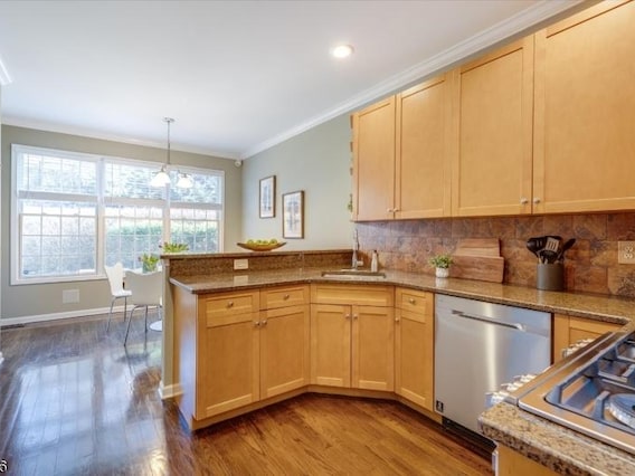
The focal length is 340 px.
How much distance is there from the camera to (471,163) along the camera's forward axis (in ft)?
7.43

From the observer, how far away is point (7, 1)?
2057 millimetres

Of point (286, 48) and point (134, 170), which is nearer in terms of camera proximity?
point (286, 48)

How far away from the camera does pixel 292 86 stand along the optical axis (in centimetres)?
332

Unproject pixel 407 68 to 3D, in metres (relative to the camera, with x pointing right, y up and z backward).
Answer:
(0.78, 1.47, -2.96)

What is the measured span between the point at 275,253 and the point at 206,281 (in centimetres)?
77

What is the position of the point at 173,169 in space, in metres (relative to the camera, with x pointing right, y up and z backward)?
(-2.35, 1.12, -5.41)

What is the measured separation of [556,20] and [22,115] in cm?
550

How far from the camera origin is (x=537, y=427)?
607 mm

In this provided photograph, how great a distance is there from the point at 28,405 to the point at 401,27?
3.72 meters

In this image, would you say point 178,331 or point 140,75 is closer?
point 178,331

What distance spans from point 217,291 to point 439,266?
5.37ft

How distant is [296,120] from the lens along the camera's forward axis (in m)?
4.28

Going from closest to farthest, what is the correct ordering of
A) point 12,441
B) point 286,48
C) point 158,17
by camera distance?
point 12,441
point 158,17
point 286,48

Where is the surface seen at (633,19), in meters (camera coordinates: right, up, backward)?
(1.49, 1.03, -1.65)

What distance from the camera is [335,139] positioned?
3894 mm

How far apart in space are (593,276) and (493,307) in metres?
0.67

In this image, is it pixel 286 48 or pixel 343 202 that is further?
pixel 343 202

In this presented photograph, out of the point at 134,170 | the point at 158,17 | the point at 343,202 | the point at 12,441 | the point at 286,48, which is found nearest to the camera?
the point at 12,441

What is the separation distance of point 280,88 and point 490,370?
9.76ft

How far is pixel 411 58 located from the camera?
110 inches

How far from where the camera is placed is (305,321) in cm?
250

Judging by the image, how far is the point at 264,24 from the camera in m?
2.33
